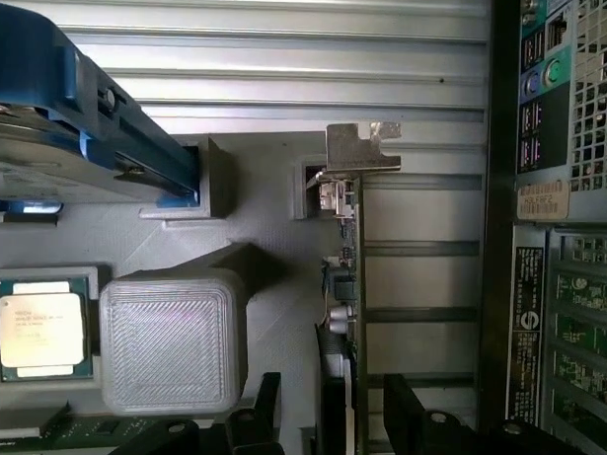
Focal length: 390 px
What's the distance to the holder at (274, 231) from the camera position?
~21.5 cm.
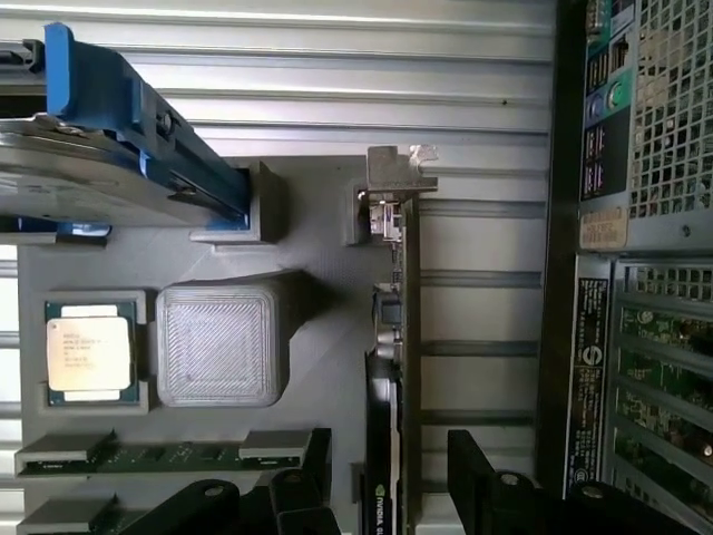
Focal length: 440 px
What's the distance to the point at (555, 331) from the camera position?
~22.7 cm.
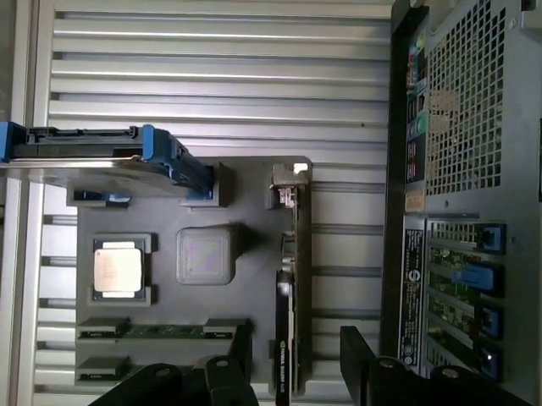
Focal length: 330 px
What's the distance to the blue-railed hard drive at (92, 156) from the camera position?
~15.6 cm.
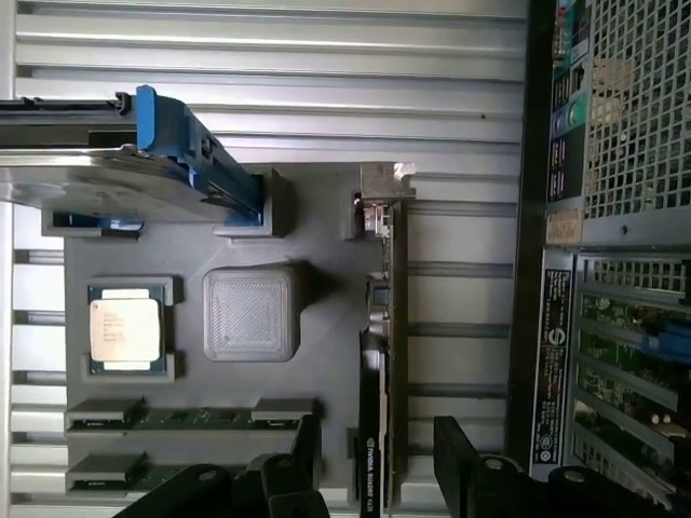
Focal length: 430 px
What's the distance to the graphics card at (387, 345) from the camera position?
~19.5 cm.
